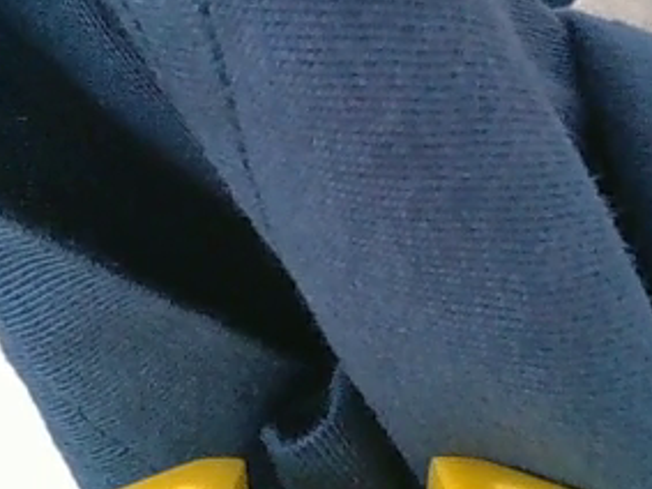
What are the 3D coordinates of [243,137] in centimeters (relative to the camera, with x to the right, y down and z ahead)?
(-0.6, -0.8, 6.8)

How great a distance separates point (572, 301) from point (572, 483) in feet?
0.061

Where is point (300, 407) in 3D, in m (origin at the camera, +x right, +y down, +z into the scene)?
(-0.003, 0.016, 0.093)

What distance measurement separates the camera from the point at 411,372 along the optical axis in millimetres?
81

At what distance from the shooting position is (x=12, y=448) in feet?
0.806

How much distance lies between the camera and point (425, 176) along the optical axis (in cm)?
6.9

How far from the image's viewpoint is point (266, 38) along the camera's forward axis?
6.2cm

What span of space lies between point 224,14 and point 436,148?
0.019m

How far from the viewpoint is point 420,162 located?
6.8cm

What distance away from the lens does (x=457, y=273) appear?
7.3 cm

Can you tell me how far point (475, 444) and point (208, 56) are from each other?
0.044m

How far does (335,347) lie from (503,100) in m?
0.027

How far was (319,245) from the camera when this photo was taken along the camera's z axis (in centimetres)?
7.3

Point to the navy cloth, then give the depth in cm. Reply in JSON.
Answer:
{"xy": [355, 70], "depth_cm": 6.4}

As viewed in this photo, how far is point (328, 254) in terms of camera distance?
2.91 inches
